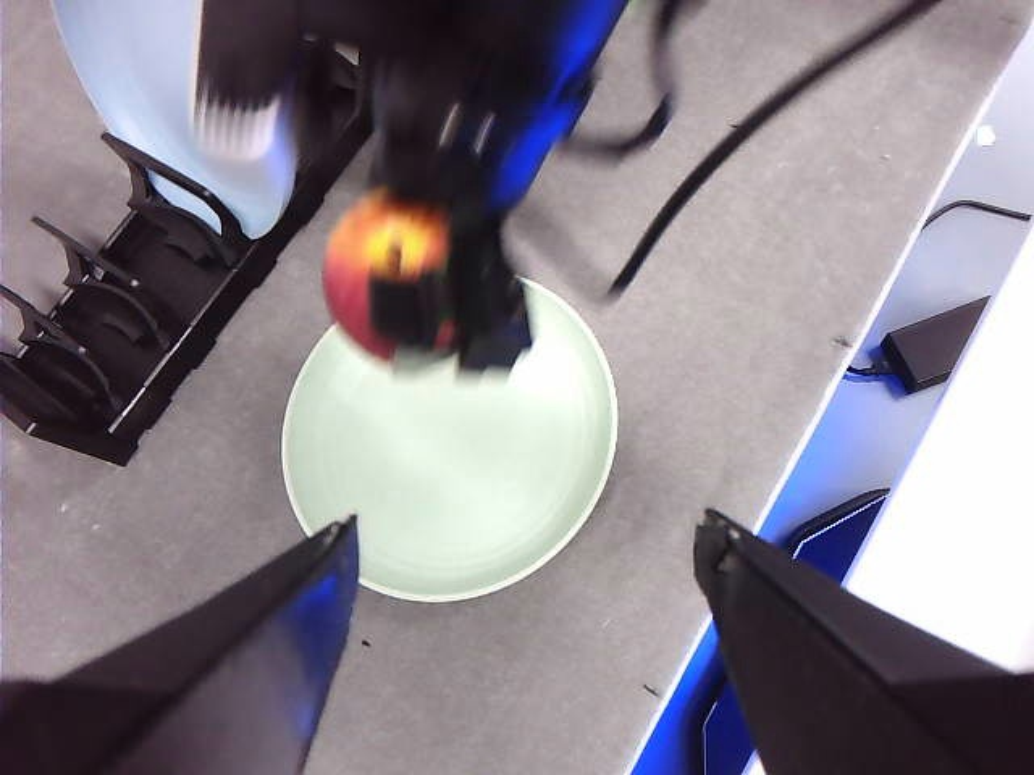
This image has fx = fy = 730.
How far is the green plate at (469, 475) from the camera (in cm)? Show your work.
Physical size ≈ 19.5 cm
Opposite edges: (288, 488), (616, 413)
Size in pixels = √((616 − 288)² + (488 − 413)²) = 336 px
Distance = focal length × physical size / size in pixels = 730 × 19.5 / 336 = 42.4 cm
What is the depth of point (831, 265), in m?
0.431
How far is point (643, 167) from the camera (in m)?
0.474
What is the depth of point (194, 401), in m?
0.486
